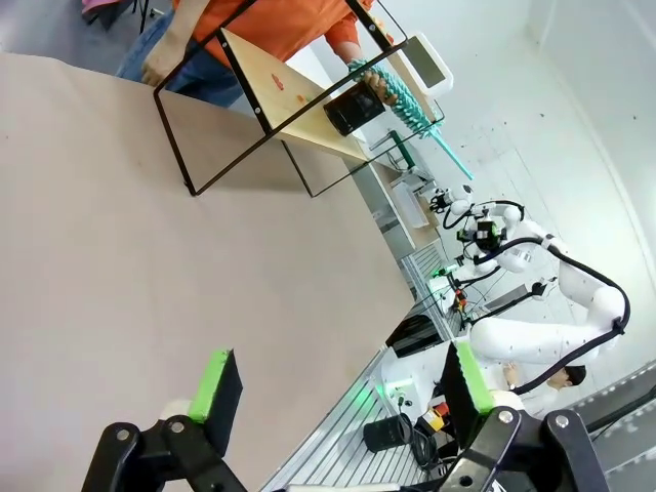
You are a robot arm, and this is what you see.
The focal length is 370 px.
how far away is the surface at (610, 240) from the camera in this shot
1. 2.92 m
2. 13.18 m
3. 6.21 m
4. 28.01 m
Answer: 1
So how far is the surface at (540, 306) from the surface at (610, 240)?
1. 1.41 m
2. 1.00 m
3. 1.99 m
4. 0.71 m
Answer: 2
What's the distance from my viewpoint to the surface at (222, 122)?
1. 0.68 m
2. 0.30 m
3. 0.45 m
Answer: 1
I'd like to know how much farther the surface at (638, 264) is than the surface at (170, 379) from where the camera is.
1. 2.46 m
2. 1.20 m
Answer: 1
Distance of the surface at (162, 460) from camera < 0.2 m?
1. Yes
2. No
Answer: 1
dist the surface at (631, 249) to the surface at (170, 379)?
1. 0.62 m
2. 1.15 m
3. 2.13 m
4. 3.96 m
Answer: 4
